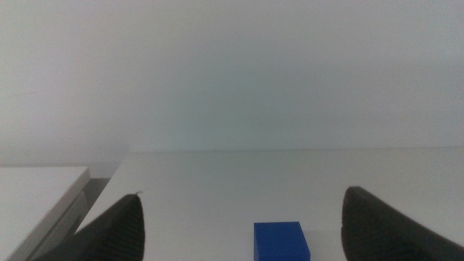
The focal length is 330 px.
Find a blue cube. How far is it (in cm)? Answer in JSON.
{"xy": [280, 246], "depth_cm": 33.0}
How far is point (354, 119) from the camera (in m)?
0.63
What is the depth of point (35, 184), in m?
0.55
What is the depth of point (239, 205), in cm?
48.6
